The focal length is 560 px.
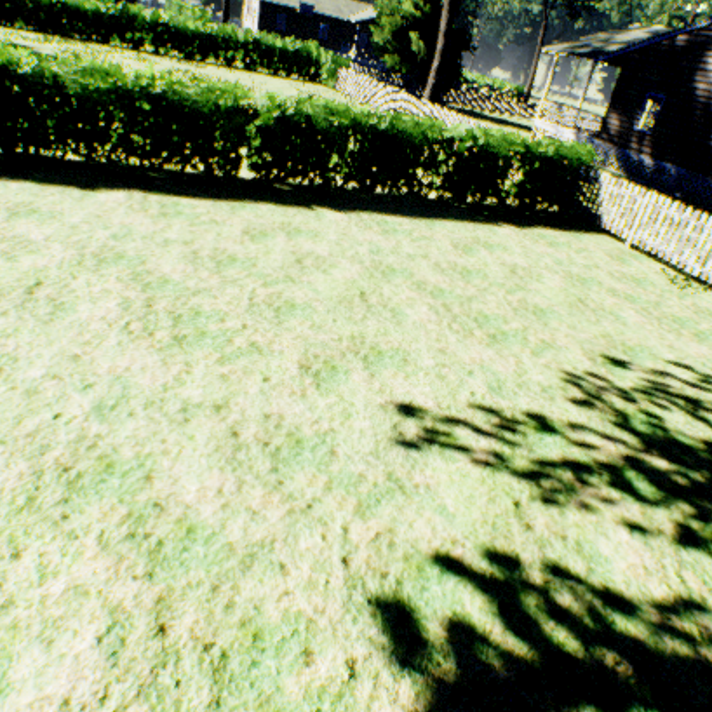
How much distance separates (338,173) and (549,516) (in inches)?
385

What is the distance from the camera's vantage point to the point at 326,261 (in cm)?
868

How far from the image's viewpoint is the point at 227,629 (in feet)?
11.3

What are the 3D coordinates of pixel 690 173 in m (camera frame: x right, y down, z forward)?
(13.25, -7.27, 21.14)

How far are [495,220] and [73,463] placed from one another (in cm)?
1097

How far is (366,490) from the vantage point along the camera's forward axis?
15.2ft

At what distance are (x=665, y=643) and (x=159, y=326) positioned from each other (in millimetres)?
5344

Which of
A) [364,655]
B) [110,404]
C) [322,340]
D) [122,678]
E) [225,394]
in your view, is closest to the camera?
[122,678]

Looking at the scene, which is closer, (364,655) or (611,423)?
(364,655)

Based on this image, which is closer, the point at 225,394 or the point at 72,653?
the point at 72,653

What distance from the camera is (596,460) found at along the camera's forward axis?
5.54 meters

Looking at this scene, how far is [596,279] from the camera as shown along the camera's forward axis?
1051 cm

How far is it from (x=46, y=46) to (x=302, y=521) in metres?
28.7

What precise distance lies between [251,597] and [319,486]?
1.09m

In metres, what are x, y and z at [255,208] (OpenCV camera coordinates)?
(-1.89, -2.79, 10.31)

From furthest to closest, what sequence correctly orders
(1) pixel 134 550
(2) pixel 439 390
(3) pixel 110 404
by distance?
(2) pixel 439 390 → (3) pixel 110 404 → (1) pixel 134 550

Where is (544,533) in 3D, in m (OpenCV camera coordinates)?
(1.52, 1.42, 4.57)

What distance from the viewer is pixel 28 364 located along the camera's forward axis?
520cm

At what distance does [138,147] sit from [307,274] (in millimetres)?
4815

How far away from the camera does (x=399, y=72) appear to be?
117 feet

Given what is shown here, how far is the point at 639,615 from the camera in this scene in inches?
160

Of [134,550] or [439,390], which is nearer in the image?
[134,550]

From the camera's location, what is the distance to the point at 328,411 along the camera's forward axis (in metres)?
5.42
